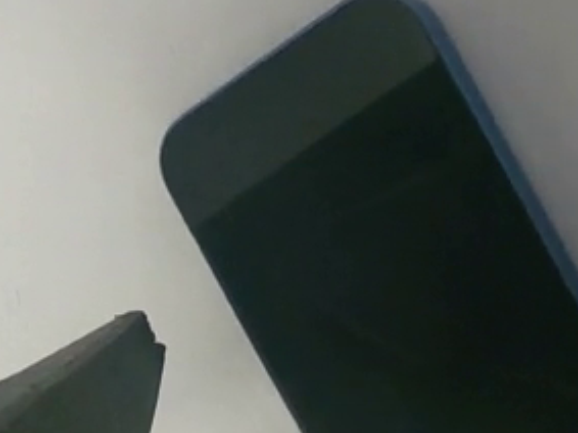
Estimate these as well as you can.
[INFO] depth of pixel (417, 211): 15.5cm
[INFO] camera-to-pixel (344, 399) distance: 17.1cm
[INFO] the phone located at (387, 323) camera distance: 16.2cm
